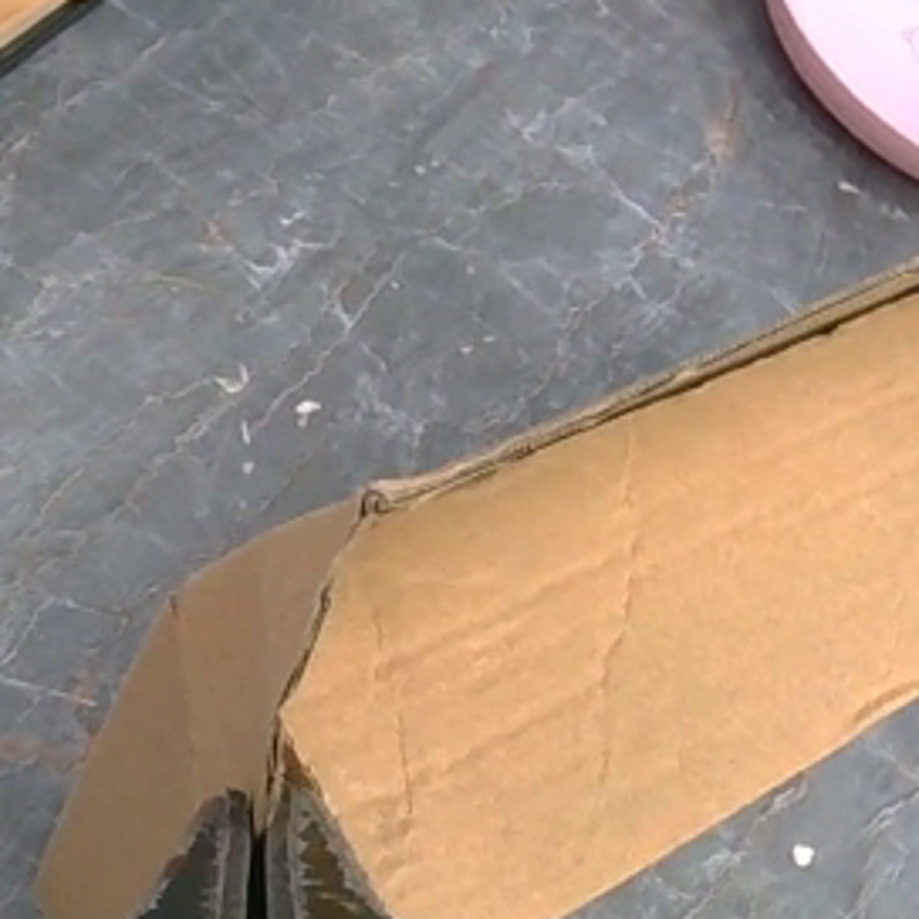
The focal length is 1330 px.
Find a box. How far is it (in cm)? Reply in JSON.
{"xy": [545, 653], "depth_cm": 18.9}
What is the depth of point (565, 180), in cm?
48.8
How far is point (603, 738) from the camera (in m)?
0.185
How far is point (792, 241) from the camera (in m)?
0.504
